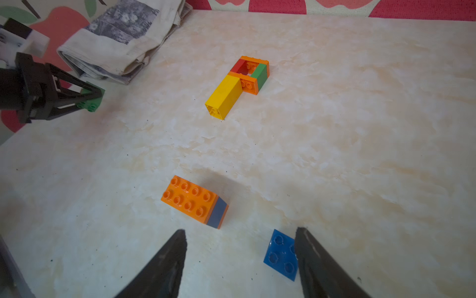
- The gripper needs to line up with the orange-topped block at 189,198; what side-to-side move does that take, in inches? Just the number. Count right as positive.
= -2.4
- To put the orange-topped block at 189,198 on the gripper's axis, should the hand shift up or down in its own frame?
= down
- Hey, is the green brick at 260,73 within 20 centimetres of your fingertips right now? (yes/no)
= no
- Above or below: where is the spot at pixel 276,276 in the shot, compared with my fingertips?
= below
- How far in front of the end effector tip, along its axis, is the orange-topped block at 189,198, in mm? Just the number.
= 86
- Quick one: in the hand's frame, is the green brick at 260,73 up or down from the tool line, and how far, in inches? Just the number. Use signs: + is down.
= -2.3
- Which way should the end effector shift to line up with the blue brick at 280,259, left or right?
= right
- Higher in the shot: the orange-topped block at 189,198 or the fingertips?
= the orange-topped block at 189,198
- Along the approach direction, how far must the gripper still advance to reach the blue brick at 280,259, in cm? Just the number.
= 3.7
